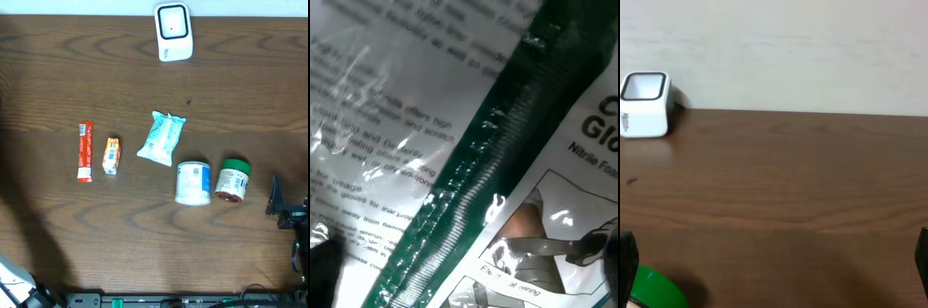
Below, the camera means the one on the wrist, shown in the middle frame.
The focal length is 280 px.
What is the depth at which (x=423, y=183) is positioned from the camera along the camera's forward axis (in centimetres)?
8.5

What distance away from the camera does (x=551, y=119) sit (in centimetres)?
7.3

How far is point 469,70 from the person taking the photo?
2.80 inches

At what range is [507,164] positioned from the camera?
0.080 metres

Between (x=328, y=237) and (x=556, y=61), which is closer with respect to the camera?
(x=556, y=61)

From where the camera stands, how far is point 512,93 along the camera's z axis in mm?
72

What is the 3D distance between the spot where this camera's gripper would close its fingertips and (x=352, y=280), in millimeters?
45

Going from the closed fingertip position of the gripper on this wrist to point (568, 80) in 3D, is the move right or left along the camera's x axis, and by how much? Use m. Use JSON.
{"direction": "right", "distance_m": 0.025}

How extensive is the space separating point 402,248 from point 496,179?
42 mm

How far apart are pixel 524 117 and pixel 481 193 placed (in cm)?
2.6

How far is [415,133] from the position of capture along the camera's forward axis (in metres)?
0.078

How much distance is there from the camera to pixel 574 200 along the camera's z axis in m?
0.083

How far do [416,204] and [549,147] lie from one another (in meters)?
0.044

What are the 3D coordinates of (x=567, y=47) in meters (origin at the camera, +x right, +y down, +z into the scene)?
(0.025, -0.026, 0.067)

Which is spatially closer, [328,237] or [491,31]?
[491,31]

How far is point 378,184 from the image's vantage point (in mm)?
86

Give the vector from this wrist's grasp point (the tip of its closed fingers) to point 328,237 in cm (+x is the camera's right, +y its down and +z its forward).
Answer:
(-4.7, -0.5, 0.0)

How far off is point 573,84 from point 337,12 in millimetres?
61

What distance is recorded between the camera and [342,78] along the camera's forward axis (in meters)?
0.073

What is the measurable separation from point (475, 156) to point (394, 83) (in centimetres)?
3.0

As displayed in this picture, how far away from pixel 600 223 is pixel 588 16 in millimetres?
61

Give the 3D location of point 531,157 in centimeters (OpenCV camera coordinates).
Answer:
(1.9, 0.1, 7.8)

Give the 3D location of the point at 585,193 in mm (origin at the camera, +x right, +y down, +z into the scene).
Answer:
(36, 12, 82)
